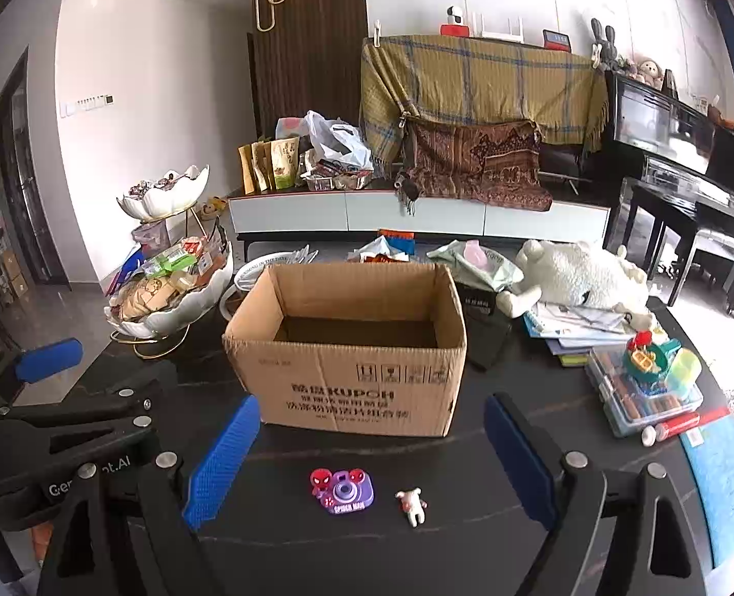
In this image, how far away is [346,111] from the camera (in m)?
1.53

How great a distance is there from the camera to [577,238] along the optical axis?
1274 millimetres

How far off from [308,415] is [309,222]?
4.288 feet

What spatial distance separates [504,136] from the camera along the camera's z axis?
50.92 inches

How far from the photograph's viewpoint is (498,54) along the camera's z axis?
1.07 meters

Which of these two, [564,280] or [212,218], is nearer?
[564,280]

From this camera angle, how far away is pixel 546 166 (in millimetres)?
1352

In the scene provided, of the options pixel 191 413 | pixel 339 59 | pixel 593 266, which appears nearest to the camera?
pixel 191 413

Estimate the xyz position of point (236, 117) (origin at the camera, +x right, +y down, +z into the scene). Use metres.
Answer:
(-1.516, -2.091, 2.975)

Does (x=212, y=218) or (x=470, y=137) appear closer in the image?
(x=470, y=137)

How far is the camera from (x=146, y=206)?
1.432 ft

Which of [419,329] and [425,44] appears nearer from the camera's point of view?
[419,329]

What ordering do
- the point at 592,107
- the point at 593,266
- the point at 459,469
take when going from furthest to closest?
the point at 592,107
the point at 593,266
the point at 459,469

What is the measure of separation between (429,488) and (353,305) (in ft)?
0.79

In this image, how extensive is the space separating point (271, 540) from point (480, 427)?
277mm

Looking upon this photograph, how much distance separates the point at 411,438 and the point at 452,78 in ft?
5.00

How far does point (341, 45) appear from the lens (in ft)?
4.31

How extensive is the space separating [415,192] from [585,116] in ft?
3.35

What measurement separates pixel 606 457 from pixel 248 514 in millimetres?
430

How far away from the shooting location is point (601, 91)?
96.3cm

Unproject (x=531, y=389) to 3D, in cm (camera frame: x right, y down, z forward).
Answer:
(23.0, 12.7, 38.4)

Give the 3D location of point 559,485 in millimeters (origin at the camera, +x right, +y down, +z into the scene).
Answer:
(51, 49, 61)

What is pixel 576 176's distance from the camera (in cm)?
133.3
